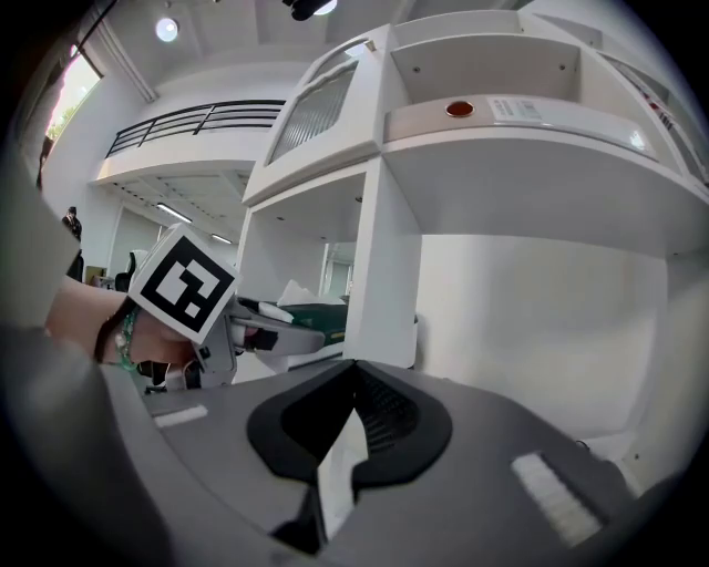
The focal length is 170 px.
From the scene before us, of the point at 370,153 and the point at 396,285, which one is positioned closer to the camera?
the point at 370,153

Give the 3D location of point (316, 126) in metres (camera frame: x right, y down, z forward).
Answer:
(-0.061, -0.231, 0.197)

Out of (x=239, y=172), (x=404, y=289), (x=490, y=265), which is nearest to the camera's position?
(x=404, y=289)

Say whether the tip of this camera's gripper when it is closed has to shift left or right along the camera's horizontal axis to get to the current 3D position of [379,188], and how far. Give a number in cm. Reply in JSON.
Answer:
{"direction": "right", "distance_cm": 2.8}

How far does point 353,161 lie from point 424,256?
114.4 centimetres

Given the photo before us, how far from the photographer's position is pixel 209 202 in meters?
2.719

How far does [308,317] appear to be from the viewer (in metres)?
0.196

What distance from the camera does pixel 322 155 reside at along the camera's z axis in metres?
0.165

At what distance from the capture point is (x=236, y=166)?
1.546 meters

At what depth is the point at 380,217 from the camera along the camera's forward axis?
0.488ft

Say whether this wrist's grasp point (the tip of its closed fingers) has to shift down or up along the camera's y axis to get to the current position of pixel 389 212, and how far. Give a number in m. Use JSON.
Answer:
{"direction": "up", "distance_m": 0.123}

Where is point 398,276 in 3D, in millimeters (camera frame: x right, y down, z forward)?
(51, -3, 203)

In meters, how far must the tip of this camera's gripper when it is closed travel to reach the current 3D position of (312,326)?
0.099

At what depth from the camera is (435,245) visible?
3.561 feet

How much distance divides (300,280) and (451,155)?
1.270 ft

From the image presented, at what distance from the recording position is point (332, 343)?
0.711ft

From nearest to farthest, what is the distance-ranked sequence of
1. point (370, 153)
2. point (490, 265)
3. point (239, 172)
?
point (370, 153) < point (490, 265) < point (239, 172)

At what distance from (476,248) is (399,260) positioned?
0.829 m

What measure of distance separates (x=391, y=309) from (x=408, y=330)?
105 mm

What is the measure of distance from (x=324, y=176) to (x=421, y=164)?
11.4 centimetres

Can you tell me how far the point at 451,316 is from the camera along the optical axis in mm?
882

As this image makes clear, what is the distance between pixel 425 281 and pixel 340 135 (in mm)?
1130

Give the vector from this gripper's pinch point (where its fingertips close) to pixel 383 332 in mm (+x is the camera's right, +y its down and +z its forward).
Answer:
(37, 6, 70)

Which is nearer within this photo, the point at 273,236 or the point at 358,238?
the point at 358,238

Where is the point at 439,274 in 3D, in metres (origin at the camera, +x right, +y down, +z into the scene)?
(0.540, -0.032, 1.029)

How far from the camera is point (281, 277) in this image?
0.360 meters

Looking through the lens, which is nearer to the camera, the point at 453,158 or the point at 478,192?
the point at 453,158
